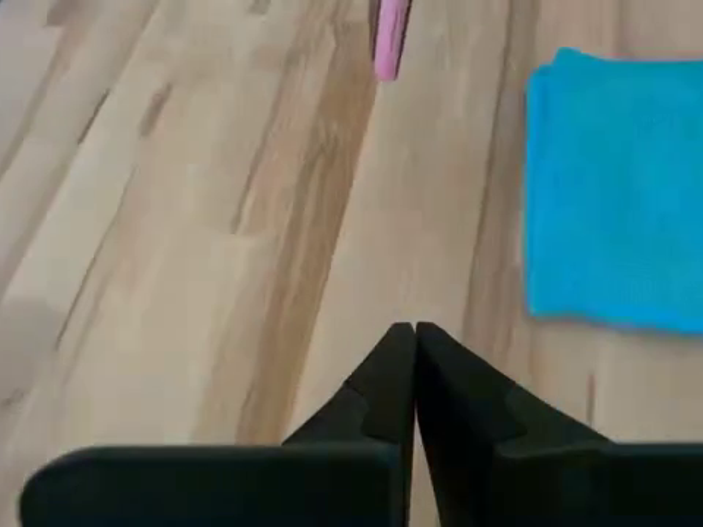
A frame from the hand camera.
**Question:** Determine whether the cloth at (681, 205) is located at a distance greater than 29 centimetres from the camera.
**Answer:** No

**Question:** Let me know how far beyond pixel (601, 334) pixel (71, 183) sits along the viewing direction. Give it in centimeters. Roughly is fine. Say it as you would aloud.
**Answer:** Nine centimetres

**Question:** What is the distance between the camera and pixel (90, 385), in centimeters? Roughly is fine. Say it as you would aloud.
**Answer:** Twenty-three centimetres

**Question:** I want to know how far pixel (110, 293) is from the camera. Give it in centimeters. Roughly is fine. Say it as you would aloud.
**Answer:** Twenty-five centimetres

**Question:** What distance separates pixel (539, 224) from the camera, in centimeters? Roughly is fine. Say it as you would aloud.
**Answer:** Twenty-two centimetres

